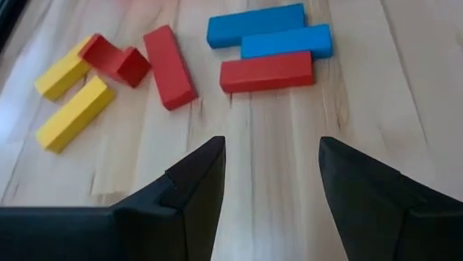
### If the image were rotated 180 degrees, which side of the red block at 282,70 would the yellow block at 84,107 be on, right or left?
right

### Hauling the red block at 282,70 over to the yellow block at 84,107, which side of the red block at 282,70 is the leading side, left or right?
left

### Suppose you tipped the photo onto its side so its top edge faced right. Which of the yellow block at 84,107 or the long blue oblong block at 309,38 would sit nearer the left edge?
the yellow block

